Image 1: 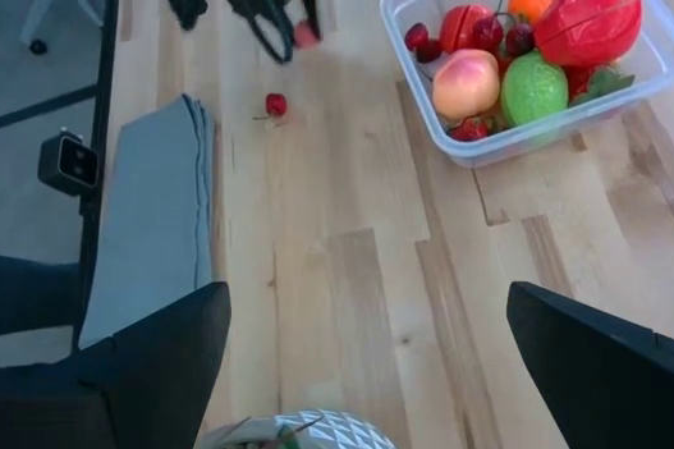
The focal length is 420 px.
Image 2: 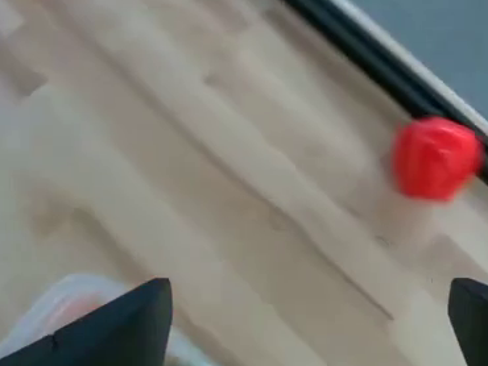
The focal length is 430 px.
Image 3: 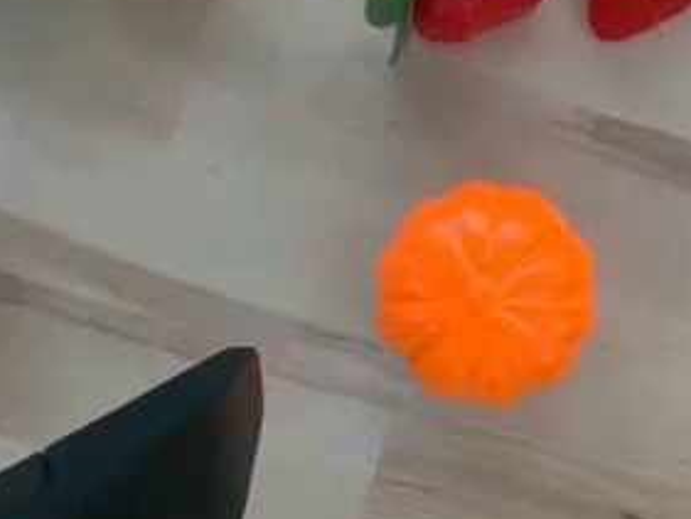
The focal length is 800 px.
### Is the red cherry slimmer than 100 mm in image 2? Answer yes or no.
Yes.

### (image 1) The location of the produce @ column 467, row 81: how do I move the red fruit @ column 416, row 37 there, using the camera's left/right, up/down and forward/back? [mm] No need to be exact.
31 mm to the right, then 54 mm down, then 45 mm back.

